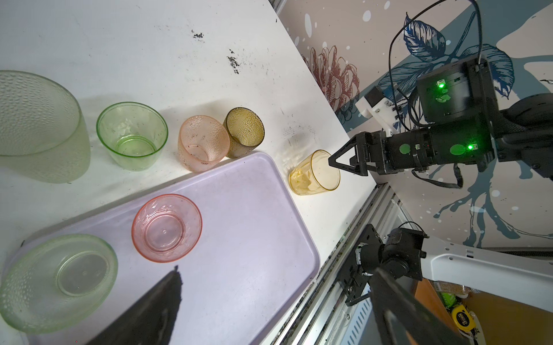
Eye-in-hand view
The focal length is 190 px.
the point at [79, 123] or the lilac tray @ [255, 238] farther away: the lilac tray @ [255, 238]
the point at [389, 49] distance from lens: 0.525 m
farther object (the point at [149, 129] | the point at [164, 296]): the point at [149, 129]
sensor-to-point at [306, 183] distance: 0.398 m
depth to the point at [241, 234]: 0.352 m
